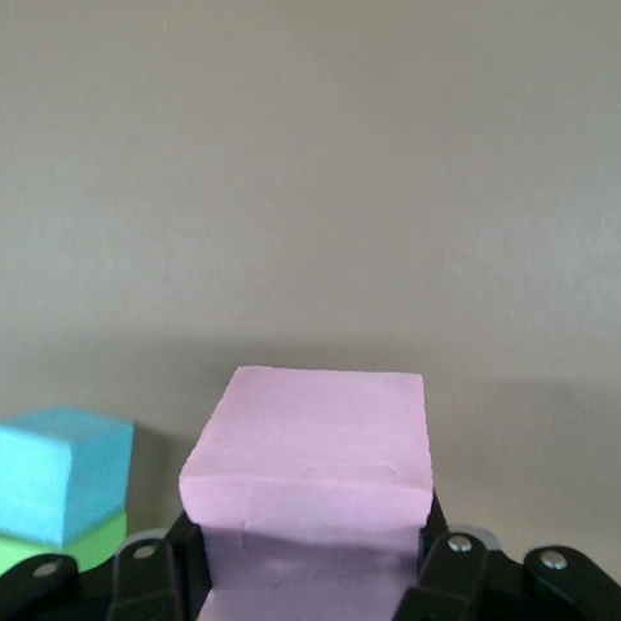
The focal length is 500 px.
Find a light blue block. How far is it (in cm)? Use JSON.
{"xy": [53, 466], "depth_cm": 28.2}
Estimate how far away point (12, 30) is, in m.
0.34
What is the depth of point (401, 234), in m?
0.30
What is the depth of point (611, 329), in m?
0.28
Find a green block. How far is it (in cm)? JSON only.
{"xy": [1, 553], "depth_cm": 29.0}
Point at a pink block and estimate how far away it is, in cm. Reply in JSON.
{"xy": [305, 479], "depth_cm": 11.6}
